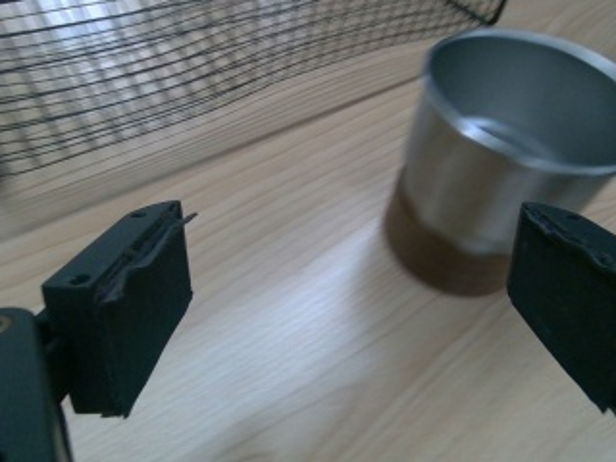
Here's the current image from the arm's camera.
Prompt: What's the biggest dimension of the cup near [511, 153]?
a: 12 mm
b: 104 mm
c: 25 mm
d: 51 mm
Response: b: 104 mm

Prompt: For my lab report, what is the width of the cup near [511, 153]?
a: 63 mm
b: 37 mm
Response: a: 63 mm

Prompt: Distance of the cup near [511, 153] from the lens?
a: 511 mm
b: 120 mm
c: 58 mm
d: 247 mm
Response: b: 120 mm

